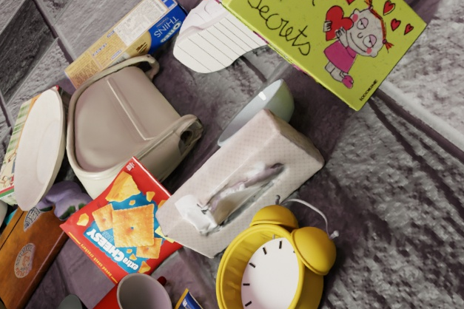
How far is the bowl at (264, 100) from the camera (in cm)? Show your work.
Opposite edges: (218, 138), (294, 110)
True size ≈ 9.4 cm
Size in the image = √((294 − 218)² + (138 − 110)²) = 81 px
Focal length ≈ 680 px
Distance from the camera = focal length × true size ÷ size in the image = 680 × 9.4 ÷ 81 = 78.9 cm
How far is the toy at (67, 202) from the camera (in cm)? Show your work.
Opposite edges: (41, 210), (75, 182)
True size ≈ 6.7 cm
Size in the image = √((75 − 41)² + (210 − 182)²) = 44 px
Distance from the camera = focal length × true size ÷ size in the image = 680 × 6.7 ÷ 44 = 103.5 cm
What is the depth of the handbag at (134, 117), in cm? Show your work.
Opposite edges: (89, 194), (197, 116)
True size ≈ 19.2 cm
Size in the image = √((197 − 89)² + (194 − 116)²) = 133 px
Distance from the camera = focal length × true size ÷ size in the image = 680 × 19.2 ÷ 133 = 98.2 cm
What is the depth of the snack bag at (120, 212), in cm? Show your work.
Opposite edges: (93, 262), (168, 191)
True size ≈ 13.1 cm
Size in the image = √((168 − 93)² + (262 − 191)²) = 103 px
Distance from the camera = focal length × true size ÷ size in the image = 680 × 13.1 ÷ 103 = 86.5 cm
